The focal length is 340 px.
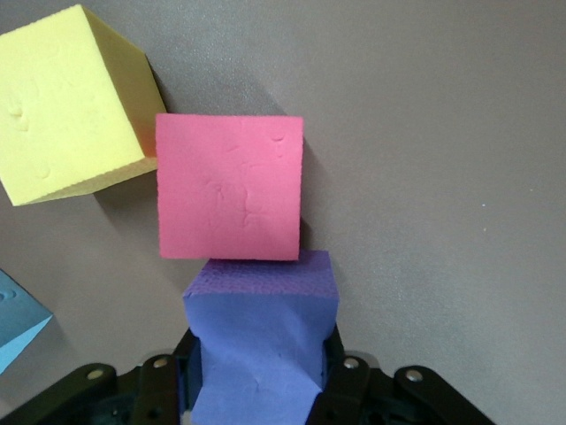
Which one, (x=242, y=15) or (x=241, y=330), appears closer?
(x=241, y=330)

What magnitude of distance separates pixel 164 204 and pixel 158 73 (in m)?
0.091

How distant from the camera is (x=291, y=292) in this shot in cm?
13.1

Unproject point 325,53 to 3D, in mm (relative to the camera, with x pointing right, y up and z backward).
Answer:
(22, 89, -187)

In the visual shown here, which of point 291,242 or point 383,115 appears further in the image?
point 383,115

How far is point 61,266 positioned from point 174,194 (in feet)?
0.396

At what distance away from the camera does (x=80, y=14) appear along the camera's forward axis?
0.426ft

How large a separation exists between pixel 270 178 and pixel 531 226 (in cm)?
16.7

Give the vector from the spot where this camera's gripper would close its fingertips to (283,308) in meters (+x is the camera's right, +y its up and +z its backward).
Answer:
(0.009, 0.027, 0.033)

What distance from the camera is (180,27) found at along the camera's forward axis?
186 millimetres

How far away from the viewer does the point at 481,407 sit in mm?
223

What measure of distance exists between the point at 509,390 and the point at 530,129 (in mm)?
165

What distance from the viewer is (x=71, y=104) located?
5.31 inches

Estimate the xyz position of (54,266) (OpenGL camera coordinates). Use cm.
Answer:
(-14.1, -3.0, -20.8)

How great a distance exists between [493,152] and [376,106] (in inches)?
2.90

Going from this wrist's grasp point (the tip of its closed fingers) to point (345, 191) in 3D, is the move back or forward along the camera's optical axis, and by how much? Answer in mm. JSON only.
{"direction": "forward", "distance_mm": 36}

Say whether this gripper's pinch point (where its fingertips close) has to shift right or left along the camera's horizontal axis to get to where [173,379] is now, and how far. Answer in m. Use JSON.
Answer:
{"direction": "left", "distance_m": 0.024}

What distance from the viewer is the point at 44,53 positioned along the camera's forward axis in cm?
13.2

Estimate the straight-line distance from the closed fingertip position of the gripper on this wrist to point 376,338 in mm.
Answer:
86

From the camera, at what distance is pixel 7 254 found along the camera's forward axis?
207 millimetres

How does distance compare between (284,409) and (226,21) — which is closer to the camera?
(284,409)

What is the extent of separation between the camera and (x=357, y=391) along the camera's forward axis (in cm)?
9.7

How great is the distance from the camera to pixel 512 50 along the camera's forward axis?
0.613 feet

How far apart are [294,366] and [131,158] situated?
10.6 cm

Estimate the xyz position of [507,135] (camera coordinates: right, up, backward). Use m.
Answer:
(0.127, 0.046, -0.194)
